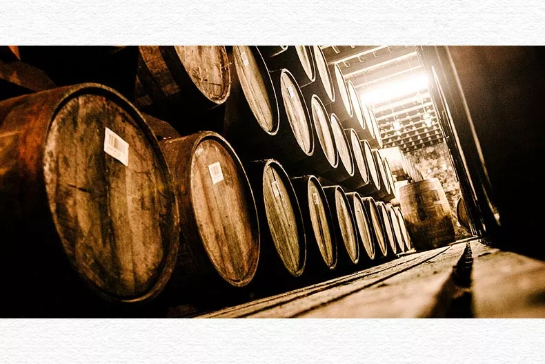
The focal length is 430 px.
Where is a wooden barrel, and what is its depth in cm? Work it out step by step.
Location: (213, 213)
Endpoints: (199, 132), (224, 286)
Size in the image = √((224 - 199)² + (286 - 132)²) = 156 px
Real size ≈ 58.0 cm
Depth = focal length · real size / size in the image = 430 · 58.0 / 156 = 159.9 cm
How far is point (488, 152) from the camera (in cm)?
151.4
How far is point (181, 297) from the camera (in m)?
1.500
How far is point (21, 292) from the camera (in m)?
1.003
